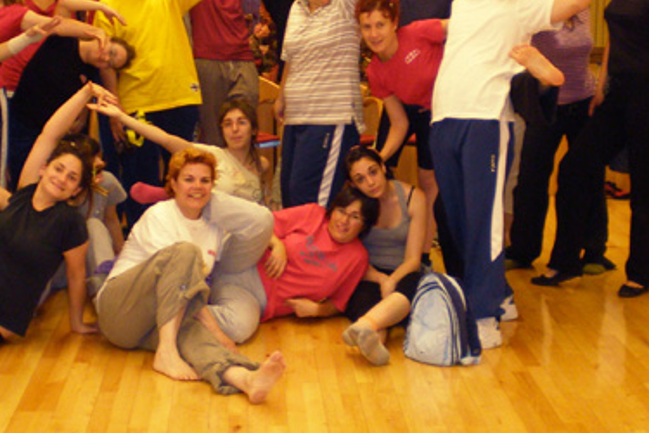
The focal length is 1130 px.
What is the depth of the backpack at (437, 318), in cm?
402.7
